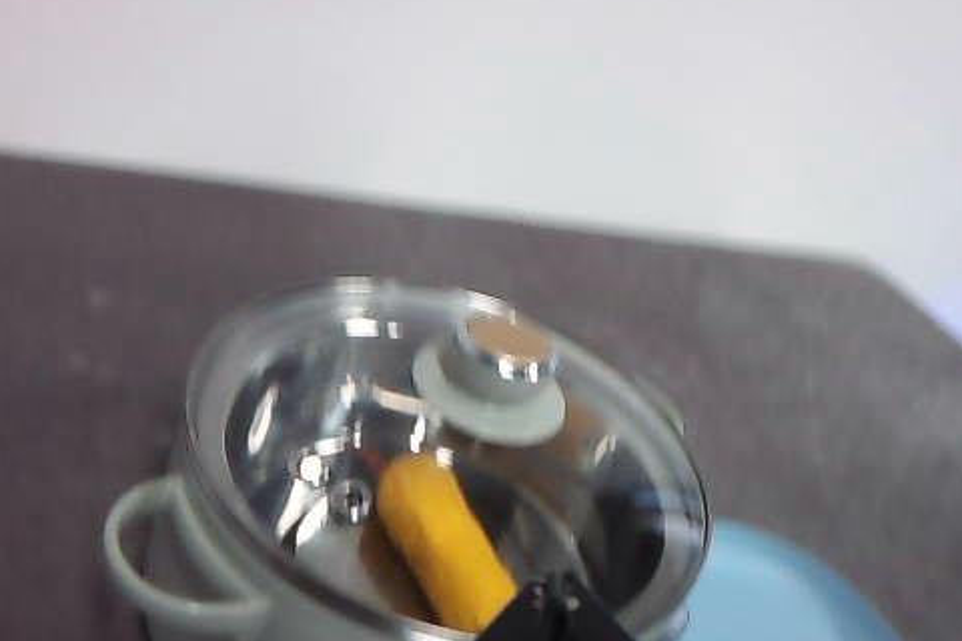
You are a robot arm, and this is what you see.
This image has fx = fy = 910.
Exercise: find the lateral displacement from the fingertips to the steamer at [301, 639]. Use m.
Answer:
Looks like 0.089 metres left.
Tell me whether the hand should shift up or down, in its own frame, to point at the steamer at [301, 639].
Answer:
It's down.
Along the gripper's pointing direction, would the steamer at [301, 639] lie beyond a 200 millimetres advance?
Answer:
no
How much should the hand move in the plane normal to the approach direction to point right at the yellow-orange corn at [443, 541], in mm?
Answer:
Shift 52 millimetres left and 133 millimetres down.
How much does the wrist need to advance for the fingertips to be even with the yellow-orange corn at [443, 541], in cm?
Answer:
About 26.8 centimetres along the axis.
